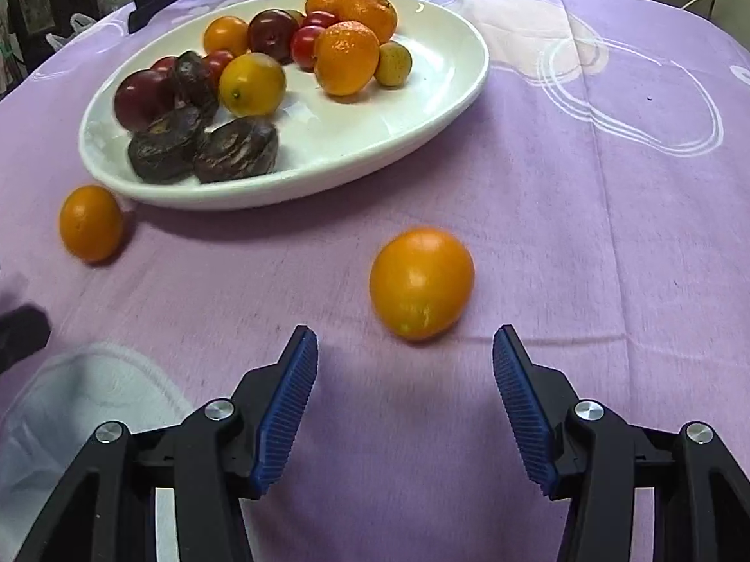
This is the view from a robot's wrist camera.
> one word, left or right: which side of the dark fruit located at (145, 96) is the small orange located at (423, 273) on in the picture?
right
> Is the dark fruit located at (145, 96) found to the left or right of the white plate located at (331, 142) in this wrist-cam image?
left
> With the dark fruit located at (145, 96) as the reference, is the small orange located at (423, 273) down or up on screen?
down
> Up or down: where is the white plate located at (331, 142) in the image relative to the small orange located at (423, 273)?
up
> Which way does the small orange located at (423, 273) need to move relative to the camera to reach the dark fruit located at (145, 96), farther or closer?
farther
